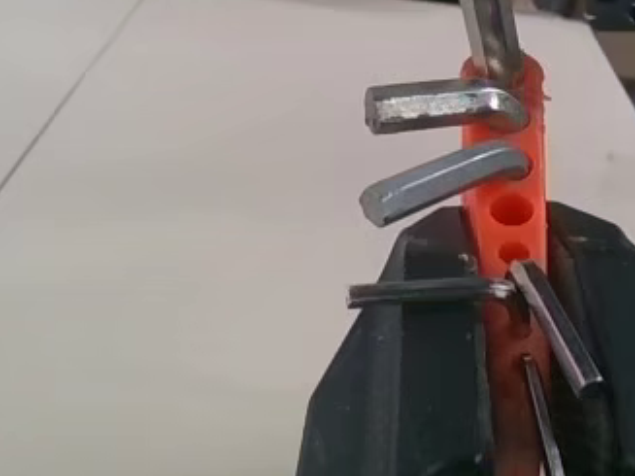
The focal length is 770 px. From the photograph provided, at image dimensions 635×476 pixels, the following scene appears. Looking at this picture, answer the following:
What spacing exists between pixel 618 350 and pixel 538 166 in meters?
0.023

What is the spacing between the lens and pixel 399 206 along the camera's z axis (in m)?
0.075

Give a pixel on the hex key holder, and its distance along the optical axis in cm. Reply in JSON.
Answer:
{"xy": [505, 208], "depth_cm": 8.1}

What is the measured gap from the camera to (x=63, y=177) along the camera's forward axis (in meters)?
0.417

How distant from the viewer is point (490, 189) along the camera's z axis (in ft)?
0.262

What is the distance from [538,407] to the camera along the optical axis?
0.236ft

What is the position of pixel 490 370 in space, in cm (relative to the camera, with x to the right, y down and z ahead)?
(1.7, 1.3, 7.6)

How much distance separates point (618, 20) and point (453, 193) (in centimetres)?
6.4

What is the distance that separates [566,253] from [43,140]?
16.09 inches

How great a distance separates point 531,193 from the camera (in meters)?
0.080

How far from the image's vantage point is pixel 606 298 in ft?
0.234

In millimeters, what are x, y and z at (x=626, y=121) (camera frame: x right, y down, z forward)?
(226, -85, 535)

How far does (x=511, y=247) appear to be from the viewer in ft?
0.260

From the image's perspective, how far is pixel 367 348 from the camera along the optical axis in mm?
70
